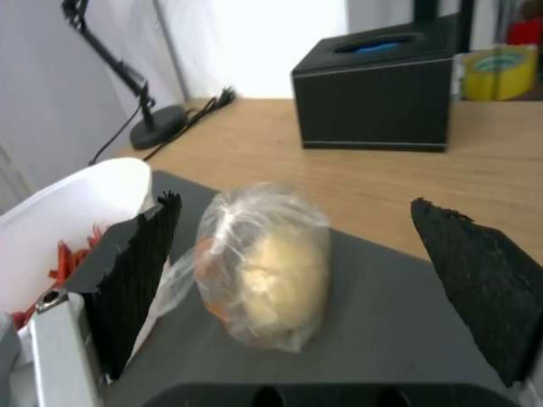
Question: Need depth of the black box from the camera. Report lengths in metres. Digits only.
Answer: 0.35

